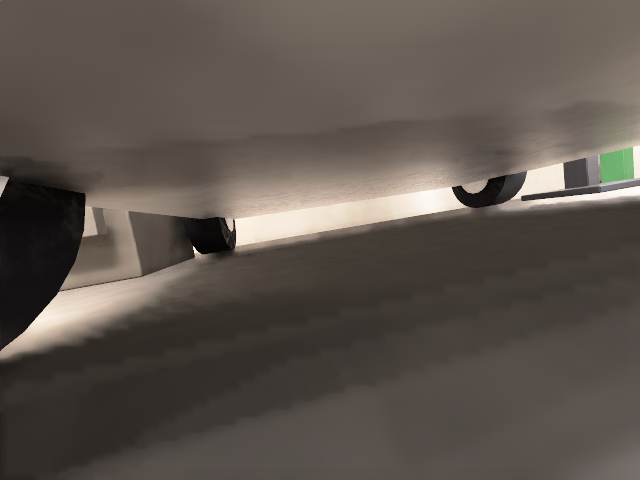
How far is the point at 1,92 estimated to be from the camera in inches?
5.60

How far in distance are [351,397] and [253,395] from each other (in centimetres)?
6.7

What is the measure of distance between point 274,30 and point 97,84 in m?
0.121

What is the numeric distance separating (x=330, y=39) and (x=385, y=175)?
0.632 meters

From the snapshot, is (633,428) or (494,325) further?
(494,325)

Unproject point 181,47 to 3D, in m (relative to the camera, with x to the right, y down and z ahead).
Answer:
(-0.079, -0.110, 0.130)

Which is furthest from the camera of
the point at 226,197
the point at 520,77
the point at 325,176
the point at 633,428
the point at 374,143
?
the point at 226,197

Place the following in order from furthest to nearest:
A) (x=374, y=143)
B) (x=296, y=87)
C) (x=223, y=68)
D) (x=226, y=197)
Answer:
(x=226, y=197)
(x=374, y=143)
(x=296, y=87)
(x=223, y=68)

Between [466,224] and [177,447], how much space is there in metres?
1.080

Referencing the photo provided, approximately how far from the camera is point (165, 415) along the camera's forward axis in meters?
0.151

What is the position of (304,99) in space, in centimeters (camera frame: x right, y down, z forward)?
(-1.4, -12.6, 20.6)

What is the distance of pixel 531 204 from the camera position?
1461mm

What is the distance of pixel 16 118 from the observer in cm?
16.9

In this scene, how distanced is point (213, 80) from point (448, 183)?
1681mm

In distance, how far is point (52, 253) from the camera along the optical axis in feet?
1.051

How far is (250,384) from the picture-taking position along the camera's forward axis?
0.553 feet

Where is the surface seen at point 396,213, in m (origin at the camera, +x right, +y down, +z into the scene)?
(0.797, -0.276, 2.384)

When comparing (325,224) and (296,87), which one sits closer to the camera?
(296,87)

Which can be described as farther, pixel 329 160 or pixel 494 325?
pixel 329 160

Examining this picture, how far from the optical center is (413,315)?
0.769ft

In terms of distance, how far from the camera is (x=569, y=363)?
141 millimetres

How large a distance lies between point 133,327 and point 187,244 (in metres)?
1.198

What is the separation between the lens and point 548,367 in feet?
0.461
